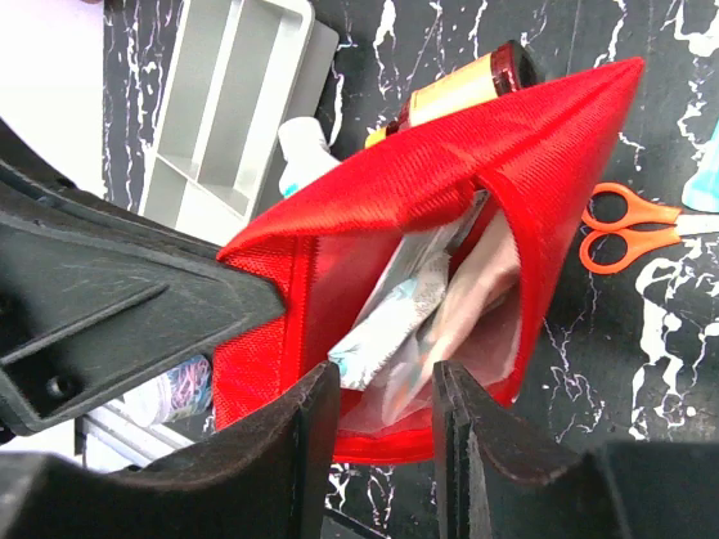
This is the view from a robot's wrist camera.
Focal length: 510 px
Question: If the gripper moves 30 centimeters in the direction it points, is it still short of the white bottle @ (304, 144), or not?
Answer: no

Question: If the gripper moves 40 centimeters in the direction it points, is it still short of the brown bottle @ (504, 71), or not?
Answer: no

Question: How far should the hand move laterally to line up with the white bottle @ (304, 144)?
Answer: 59 millimeters to the left

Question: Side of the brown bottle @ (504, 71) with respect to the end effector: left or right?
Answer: right

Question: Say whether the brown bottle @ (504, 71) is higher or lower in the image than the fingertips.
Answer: higher

